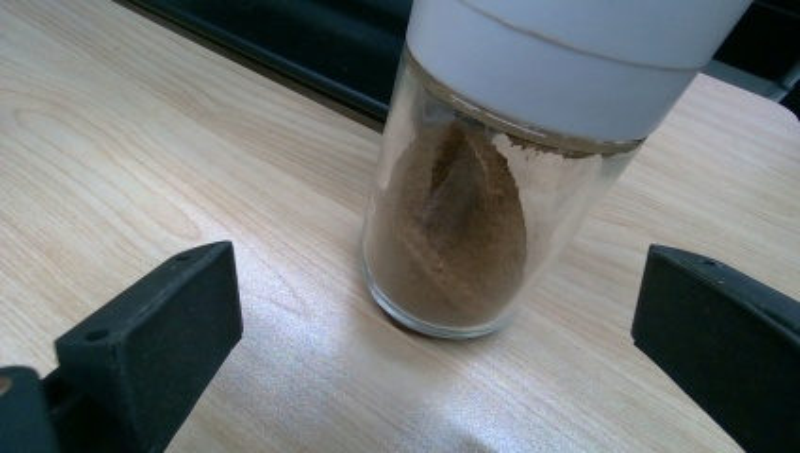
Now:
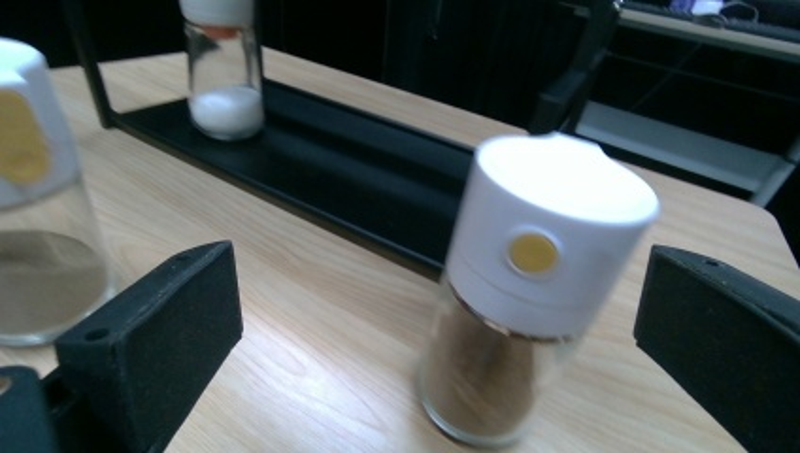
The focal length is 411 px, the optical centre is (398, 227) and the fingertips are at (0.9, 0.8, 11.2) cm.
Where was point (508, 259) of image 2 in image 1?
out of view
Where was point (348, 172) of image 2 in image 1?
[296, 10]
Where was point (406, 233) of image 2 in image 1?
[364, 80]
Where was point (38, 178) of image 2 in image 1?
out of view
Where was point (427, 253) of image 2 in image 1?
[384, 101]
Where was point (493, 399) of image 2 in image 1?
[468, 274]
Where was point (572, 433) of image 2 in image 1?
[564, 326]
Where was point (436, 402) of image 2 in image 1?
[383, 281]
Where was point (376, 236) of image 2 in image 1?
[325, 79]
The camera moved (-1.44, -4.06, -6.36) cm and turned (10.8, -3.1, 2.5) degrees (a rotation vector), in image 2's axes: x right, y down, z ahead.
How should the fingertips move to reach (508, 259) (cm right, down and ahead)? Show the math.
Match in image 1: out of view, so can't triangulate
Depth by eye ~ 12.7 cm
Right of the camera = (x - centre x) * depth / focal length = (508 - 398) * 12.7 / 411 = 3.4 cm
Down from the camera = (y - centre y) * depth / focal length = (259 - 227) * 12.7 / 411 = 1.0 cm
From the fingertips = (right, down, depth) - fingertips = (3.4, 1.0, 12.7) - (0.9, 0.8, 11.2) = (2.5, 0.2, 1.5) cm
Is that point where the fingertips would close? maybe
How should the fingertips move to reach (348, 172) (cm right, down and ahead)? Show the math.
Match in image 1: (296, 10)
Lens distortion: small
Corrected for the turn = (296, 10) rotated by (-10.8, 3.1, -2.5) degrees = (319, 107)
Disparity in y = 107 - 172 = -65 px
Pixels from centre = 107 - 227 = -120 px
Depth = (focal length * move down - pixels from centre * move ahead) / disparity = (411 * (-4.06) - (-120) * (-6.36)) / (-65) = (-1668.66 - 763.2) / (-65) = -2431.86 / (-65) = 37.4 cm
Right of the camera = (x - centre x) * depth / focal length = (348 - 398) * 37.4 / 411 = -4.5 cm
Down from the camera = (y - centre y) * depth / focal length = (172 - 227) * 37.4 / 411 = -5.0 cm
From the fingertips = (right, down, depth) - fingertips = (-4.5, -5.0, 37.4) - (0.9, 0.8, 11.2) = (-5.4, -5.8, 26.2) cm
Is that point where the fingertips would close? no
